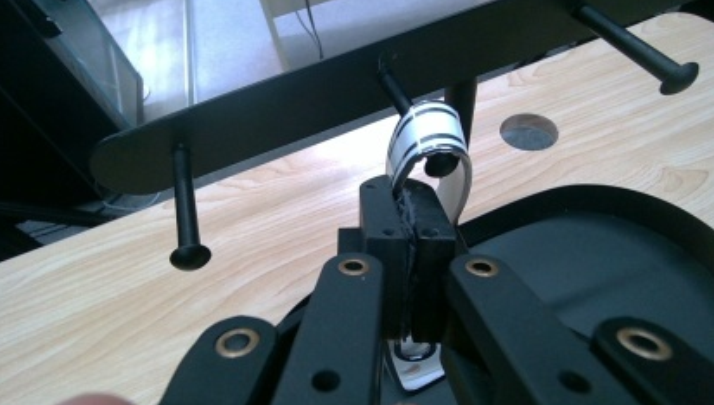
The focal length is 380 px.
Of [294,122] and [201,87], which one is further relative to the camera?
[201,87]

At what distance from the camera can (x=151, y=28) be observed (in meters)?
2.063

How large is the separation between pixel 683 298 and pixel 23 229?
1578mm

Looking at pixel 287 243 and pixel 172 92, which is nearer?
pixel 287 243

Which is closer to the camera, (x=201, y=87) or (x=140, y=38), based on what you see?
(x=201, y=87)

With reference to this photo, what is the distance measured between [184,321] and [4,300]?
17.2cm

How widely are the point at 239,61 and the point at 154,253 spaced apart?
158.2 cm

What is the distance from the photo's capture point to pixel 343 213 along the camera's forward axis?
0.314m

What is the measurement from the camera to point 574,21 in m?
0.135

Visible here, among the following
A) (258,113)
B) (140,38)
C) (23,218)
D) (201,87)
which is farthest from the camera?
(140,38)

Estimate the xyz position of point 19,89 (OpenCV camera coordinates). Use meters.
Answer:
(-0.900, -0.302, 0.993)

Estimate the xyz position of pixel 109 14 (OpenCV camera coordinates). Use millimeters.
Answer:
(-1515, -1149, 2277)

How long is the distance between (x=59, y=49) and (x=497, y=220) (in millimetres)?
1298

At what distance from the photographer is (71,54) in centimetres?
110.7

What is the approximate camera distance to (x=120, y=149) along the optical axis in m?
0.104

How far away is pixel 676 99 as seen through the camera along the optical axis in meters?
0.340

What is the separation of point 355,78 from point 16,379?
33.3 centimetres

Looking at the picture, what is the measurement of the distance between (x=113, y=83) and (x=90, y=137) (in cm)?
28.8

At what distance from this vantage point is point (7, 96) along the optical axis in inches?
38.45

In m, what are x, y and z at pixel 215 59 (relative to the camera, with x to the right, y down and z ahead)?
(-0.662, -0.666, 1.744)

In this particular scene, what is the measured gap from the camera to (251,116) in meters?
0.112

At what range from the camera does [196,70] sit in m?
1.710

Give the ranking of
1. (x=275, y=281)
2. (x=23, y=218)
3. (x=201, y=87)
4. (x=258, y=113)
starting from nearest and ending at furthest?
(x=258, y=113) < (x=275, y=281) < (x=23, y=218) < (x=201, y=87)
